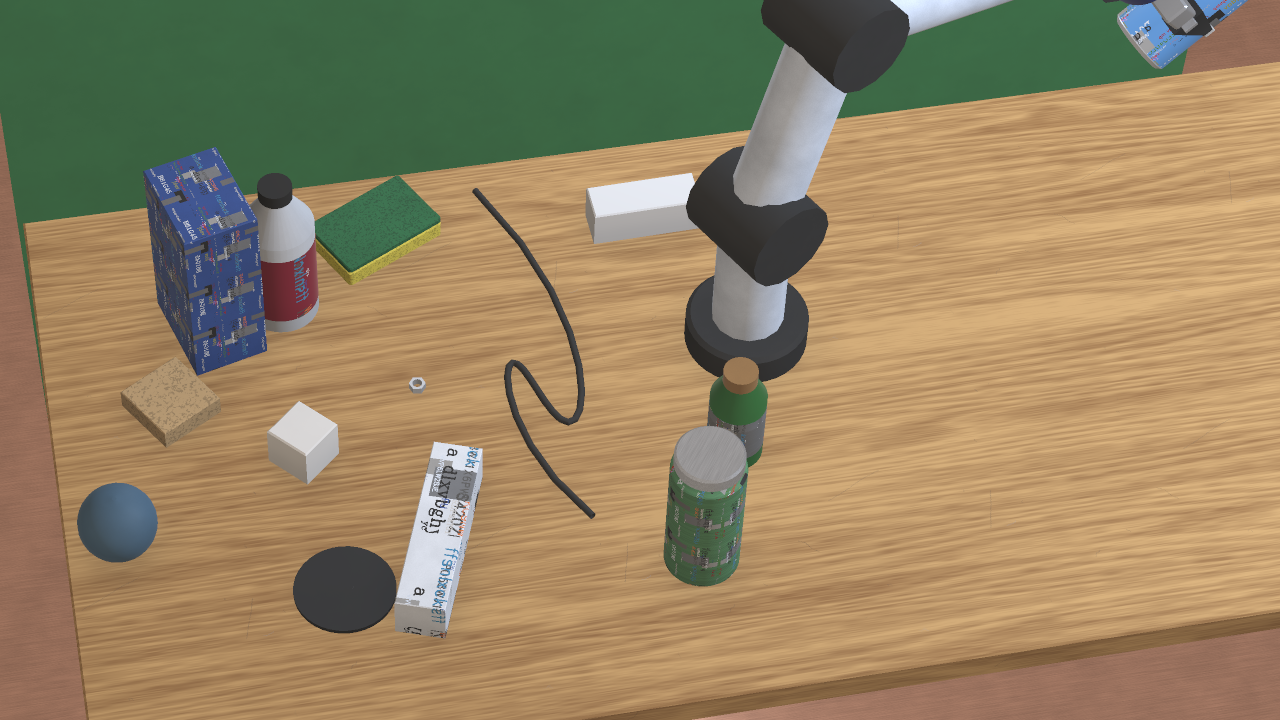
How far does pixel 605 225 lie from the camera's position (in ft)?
10.28

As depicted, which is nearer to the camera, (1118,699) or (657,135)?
(657,135)

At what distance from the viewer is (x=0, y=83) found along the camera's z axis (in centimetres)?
334.9

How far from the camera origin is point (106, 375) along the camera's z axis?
303.7 centimetres

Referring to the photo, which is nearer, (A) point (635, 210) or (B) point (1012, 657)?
(B) point (1012, 657)

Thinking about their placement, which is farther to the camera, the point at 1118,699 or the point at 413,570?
the point at 1118,699

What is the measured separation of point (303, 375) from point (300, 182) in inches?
21.33

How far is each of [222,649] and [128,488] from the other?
0.514ft

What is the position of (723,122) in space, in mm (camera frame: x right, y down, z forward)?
(87, -247, 3610)

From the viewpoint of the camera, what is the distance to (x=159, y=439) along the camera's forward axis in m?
2.99

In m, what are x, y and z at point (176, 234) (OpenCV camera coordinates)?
(-0.390, -0.106, 2.916)

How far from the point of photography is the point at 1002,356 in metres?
3.09

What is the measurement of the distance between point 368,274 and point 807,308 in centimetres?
39.6

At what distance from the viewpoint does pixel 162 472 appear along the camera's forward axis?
9.753 ft

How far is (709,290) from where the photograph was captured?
307.8 cm

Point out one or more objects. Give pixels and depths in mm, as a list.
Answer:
- ball (117,522): 2864 mm

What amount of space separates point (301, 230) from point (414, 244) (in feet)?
0.54

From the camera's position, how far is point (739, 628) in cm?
289.3
